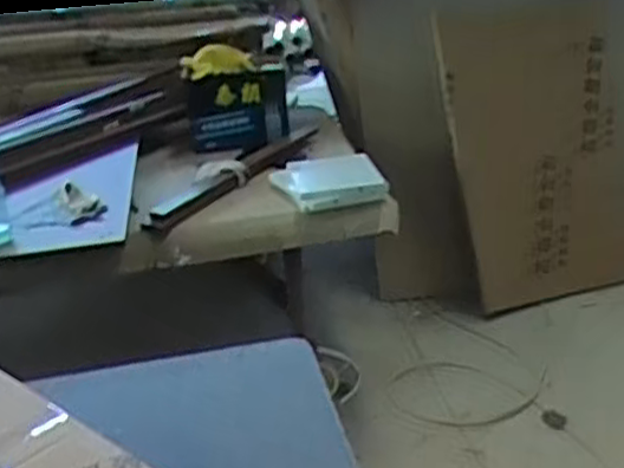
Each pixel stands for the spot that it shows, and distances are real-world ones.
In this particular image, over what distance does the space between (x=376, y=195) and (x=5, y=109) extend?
1301 millimetres

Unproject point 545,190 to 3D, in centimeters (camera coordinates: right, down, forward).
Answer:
(77.8, -14.4, 266.6)

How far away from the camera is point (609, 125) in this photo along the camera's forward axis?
2.649 meters

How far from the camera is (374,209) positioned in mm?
1948

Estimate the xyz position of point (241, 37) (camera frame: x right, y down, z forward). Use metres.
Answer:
(-0.230, -0.647, 2.675)

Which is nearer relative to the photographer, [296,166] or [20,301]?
[20,301]

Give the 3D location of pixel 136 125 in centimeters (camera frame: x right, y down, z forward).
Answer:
(-47.7, -29.5, 223.2)

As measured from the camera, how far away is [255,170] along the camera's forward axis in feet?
6.880

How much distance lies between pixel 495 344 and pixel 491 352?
57 millimetres

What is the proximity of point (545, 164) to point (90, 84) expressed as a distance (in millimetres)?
1488

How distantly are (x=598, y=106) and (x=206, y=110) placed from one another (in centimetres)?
135.4

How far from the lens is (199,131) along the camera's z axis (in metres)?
2.253

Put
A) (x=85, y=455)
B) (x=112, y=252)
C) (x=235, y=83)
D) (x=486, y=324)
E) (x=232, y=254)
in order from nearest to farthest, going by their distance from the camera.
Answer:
(x=85, y=455), (x=112, y=252), (x=232, y=254), (x=235, y=83), (x=486, y=324)

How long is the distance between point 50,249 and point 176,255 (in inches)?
11.65

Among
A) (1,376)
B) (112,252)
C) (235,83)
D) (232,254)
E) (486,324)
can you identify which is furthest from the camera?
(486,324)

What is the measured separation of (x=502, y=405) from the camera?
6.744ft

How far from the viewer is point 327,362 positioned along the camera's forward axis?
2.201 meters

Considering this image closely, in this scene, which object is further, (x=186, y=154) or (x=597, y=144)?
(x=597, y=144)

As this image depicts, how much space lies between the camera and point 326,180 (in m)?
1.946

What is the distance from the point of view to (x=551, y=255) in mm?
2619

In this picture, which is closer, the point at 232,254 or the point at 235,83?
the point at 232,254

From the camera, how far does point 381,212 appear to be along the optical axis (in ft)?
6.442

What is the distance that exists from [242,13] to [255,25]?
68 mm
